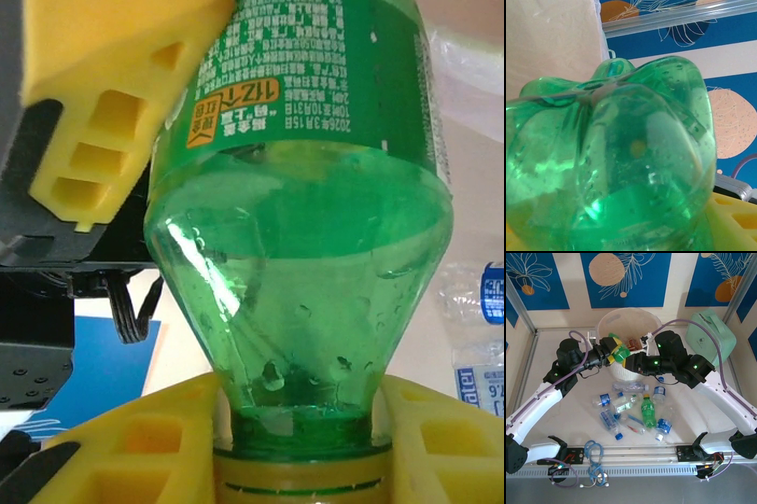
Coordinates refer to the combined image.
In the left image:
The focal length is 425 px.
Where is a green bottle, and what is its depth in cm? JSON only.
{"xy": [300, 235], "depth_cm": 6.7}
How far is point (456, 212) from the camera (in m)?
0.460
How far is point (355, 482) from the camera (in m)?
0.070
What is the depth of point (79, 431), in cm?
6.6
